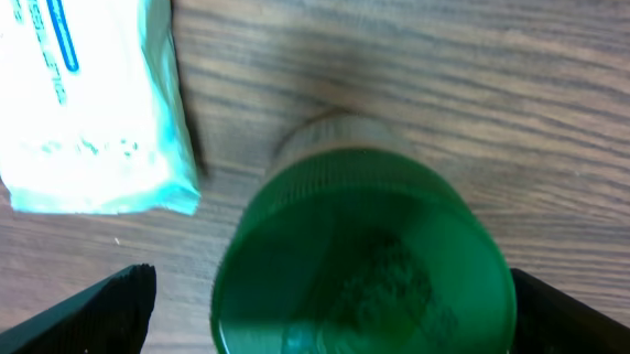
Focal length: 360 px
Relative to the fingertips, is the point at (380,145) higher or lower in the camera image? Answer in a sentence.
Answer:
In the camera image, the point at (380,145) appears higher than the fingertips.
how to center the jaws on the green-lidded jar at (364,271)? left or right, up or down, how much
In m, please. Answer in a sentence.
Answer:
I'd say 0.007 m right and 0.022 m up.
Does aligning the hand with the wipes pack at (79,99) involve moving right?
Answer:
no
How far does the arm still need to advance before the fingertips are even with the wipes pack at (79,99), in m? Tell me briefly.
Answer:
0.052 m along the approach axis.
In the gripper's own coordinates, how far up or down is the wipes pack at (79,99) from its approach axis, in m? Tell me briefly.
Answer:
0.036 m up in the wrist view.
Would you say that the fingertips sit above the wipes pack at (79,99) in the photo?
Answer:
No.
